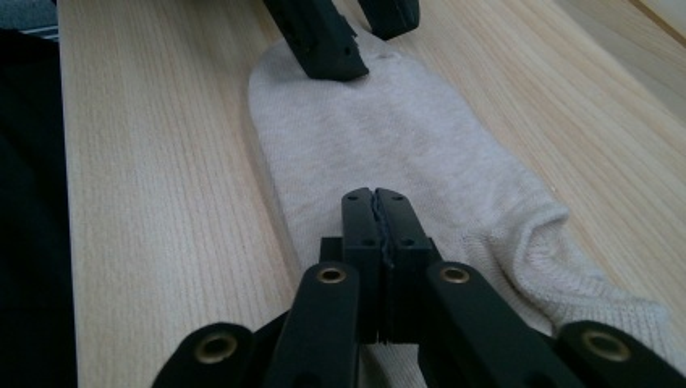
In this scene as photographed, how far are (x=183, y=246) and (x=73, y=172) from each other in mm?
50

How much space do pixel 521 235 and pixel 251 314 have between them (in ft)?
0.259

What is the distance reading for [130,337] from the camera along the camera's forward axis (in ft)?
0.323

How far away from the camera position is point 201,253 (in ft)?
0.363

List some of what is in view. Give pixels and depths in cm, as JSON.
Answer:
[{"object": "pale beige sock", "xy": [405, 146], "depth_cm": 10.8}]

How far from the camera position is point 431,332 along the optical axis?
0.065 metres

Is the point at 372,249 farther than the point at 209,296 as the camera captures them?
No

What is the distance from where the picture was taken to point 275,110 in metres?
0.118

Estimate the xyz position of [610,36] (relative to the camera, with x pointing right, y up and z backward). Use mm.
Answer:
(134, 79, -174)

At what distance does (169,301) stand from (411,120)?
92 millimetres

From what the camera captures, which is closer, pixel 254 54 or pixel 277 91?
pixel 277 91

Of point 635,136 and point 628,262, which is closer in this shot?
point 628,262

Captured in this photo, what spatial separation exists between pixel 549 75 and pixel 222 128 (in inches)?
5.70

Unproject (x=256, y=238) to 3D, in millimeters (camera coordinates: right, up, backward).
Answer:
(-28, -14, -114)

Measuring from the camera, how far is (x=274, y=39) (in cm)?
15.9

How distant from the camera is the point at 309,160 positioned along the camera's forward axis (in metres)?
0.106

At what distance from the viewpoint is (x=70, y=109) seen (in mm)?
134

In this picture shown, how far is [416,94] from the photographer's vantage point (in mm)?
122
